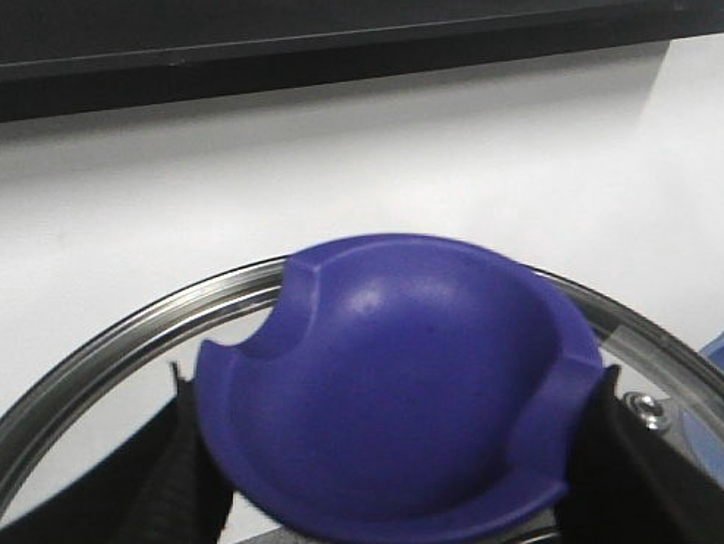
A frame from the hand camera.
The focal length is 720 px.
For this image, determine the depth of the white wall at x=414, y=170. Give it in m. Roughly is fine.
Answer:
around 0.42 m
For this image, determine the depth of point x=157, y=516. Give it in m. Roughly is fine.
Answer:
around 0.09 m
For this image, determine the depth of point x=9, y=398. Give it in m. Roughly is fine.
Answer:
around 0.39 m
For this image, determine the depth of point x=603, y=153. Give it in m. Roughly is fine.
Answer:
around 0.47 m
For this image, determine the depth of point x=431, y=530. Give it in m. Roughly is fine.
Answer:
around 0.09 m
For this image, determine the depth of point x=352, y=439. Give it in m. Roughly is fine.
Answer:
around 0.11 m
